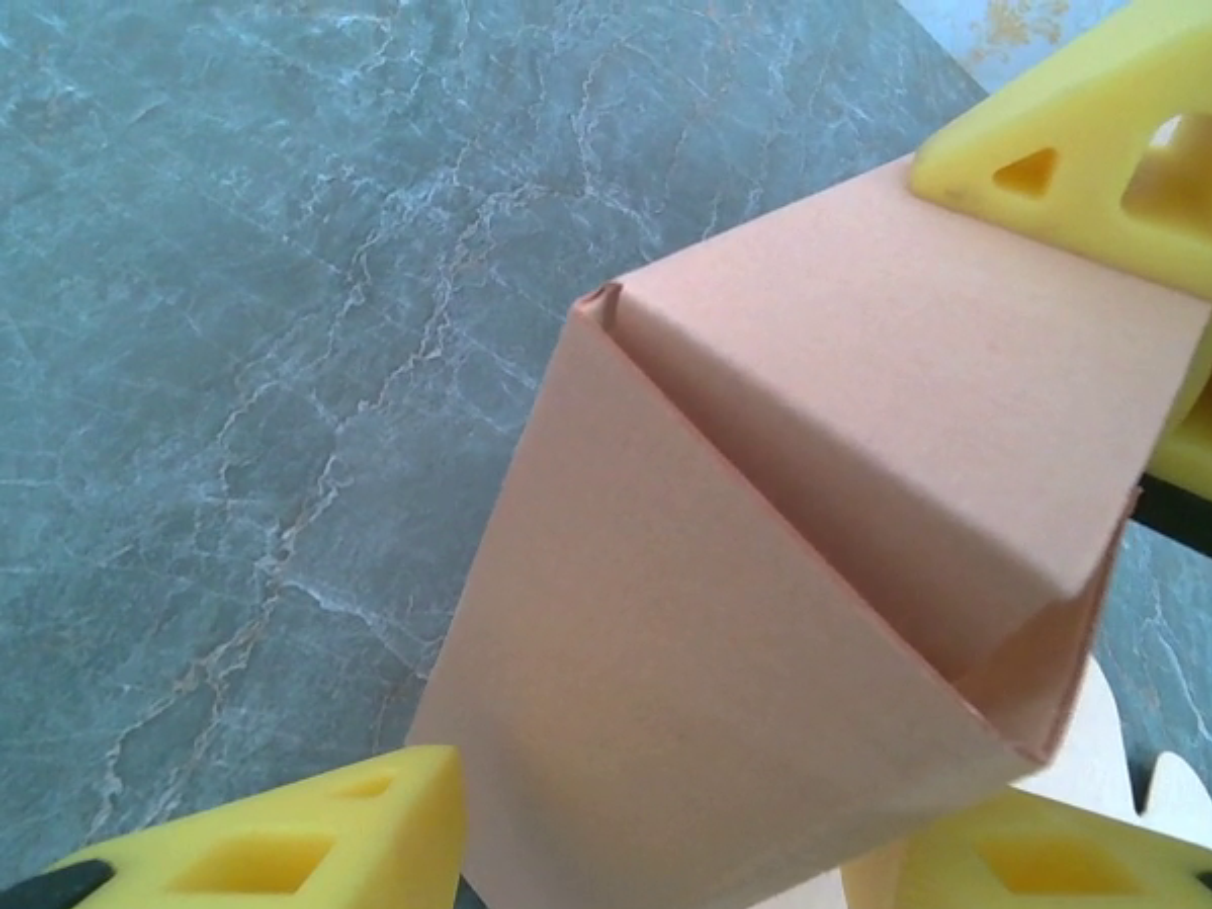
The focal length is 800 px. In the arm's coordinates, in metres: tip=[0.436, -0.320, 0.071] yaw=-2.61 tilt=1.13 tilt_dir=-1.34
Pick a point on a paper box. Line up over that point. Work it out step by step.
Paper box: pixel (780, 602)
Going straight down, the gripper lands at: (647, 782)
Offset right in the image ~ -0.015 m (as if seen from straight overhead; perspective puts the point's pixel right of the landing spot)
Offset up in the image ~ 0.002 m
Image right, in the arm's axes = (cos(yaw), sin(yaw)) = (cos(-2.61), sin(-2.61)) = (-0.862, -0.507)
Image up, in the arm's axes = (-sin(yaw), cos(yaw)) = (0.507, -0.862)
Move = offset right * image right + offset up * image up = -0.015 * (-0.862, -0.507) + 0.002 * (0.507, -0.862) = (0.014, 0.006) m
Target = tip + move = (0.436, -0.320) + (0.014, 0.006) = (0.450, -0.314) m
Length of the move = sqrt(0.014**2 + 0.006**2) = 0.015 m
Lined up already (within 0.02 m)? 0.015 < 0.02, so yes
